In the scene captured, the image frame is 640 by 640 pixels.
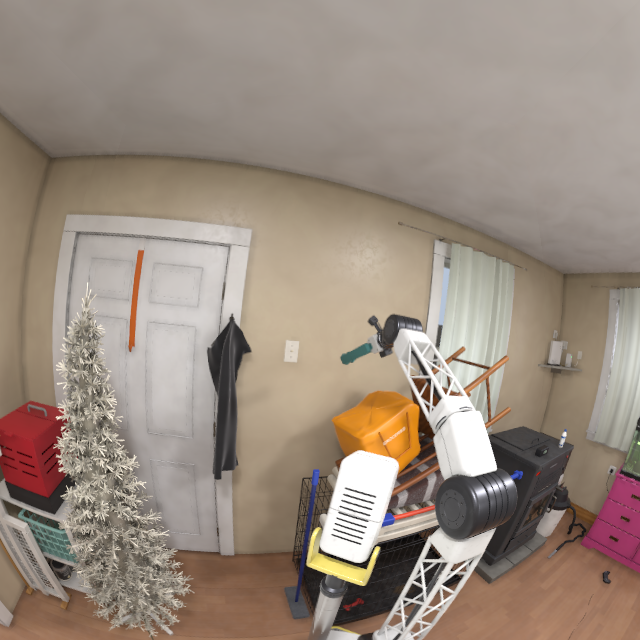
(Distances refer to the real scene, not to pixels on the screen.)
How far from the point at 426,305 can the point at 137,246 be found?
1.728 metres

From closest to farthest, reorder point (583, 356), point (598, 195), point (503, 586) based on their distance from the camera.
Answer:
point (598, 195), point (503, 586), point (583, 356)

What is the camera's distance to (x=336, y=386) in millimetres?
1614

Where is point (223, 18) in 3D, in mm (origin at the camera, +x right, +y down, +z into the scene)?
(-254, -793, 424)

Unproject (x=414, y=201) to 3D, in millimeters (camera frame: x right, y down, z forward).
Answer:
(587, -736, 1619)

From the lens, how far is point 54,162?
0.999 metres

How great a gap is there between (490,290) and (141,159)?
2.415 m

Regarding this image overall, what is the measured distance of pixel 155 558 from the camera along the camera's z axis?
765mm

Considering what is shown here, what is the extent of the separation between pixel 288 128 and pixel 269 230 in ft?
1.826

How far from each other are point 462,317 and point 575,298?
1.824m

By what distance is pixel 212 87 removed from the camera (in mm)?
731

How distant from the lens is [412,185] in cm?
140.5

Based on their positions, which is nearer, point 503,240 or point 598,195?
point 598,195

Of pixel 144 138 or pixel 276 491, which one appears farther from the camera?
pixel 276 491

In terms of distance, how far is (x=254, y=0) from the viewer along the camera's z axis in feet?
1.221

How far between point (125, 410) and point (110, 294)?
629 millimetres

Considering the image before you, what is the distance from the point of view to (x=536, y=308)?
2179 mm

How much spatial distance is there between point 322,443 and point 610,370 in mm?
2784

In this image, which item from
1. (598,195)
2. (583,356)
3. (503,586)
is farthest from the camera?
(583,356)

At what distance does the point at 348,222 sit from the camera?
61.65 inches

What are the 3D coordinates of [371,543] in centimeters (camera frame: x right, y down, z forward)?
(9.3, 40.3, 40.4)

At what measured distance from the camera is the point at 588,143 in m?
0.578

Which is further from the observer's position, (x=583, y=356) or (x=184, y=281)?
(x=583, y=356)
